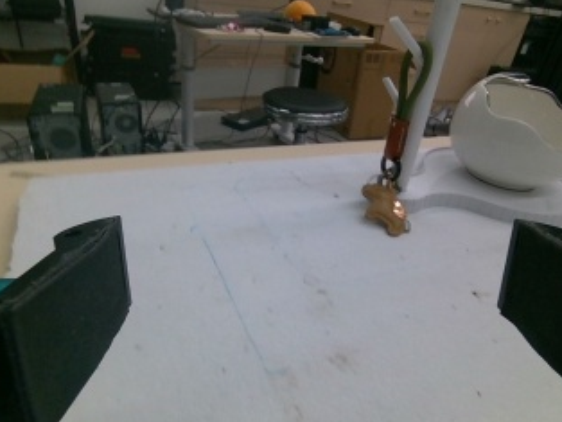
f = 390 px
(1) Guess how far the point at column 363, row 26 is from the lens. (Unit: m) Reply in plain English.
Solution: Roughly 2.25m.
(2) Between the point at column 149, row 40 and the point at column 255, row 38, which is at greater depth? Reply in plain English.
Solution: the point at column 149, row 40
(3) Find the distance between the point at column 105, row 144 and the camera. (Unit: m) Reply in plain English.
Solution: Its depth is about 1.61m.
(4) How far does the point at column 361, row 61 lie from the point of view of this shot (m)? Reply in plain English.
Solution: 2.19m, roughly.
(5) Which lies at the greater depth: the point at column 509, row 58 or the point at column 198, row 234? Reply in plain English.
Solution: It would be the point at column 509, row 58.
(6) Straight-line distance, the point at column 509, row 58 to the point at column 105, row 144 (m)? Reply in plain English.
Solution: approx 2.88m
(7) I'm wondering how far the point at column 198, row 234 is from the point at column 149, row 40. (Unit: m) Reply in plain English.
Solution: Roughly 2.56m.
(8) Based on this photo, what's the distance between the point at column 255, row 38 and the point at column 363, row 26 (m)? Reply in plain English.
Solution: The distance is about 1.15m.
